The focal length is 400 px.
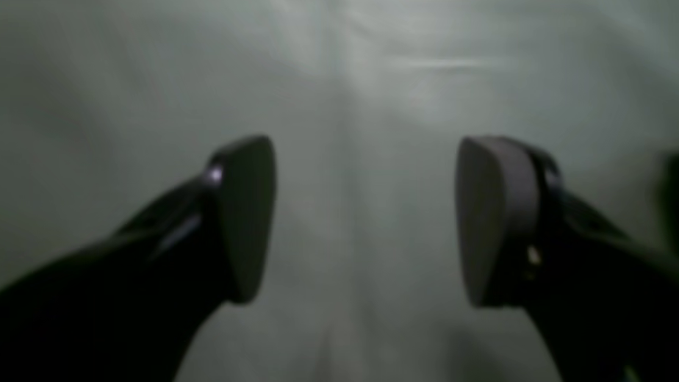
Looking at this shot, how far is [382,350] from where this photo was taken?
0.180m

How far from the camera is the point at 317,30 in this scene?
0.727 feet

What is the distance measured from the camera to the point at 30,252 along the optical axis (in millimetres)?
232

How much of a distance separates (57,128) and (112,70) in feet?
0.150

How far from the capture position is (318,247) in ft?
0.645

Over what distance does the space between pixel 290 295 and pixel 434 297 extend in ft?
0.224

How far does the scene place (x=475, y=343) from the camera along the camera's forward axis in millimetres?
172

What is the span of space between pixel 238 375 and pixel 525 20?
0.226 m

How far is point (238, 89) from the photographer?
0.737ft

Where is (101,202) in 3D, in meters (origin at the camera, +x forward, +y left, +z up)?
(0.228, 0.130, -0.006)

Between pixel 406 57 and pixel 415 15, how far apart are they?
0.084 ft

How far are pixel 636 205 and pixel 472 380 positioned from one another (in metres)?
0.106

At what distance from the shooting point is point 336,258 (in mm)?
193

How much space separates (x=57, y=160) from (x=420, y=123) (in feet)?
0.679

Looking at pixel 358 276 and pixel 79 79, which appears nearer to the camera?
pixel 358 276

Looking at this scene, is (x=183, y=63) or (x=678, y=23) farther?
(x=183, y=63)

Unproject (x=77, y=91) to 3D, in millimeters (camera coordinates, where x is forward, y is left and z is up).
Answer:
(248, 155, 59)

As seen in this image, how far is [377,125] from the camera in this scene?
0.667 ft

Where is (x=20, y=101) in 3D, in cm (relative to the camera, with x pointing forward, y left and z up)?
(25.6, 19.3, 5.4)

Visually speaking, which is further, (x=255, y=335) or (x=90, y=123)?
(x=90, y=123)

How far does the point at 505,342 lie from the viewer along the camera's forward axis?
0.169 m
